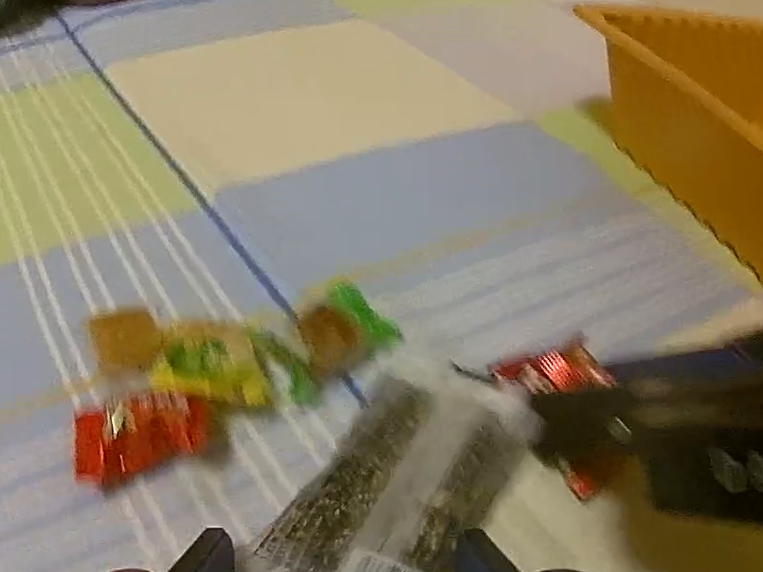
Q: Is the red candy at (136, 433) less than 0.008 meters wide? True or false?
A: false
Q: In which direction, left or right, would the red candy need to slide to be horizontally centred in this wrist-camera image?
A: right
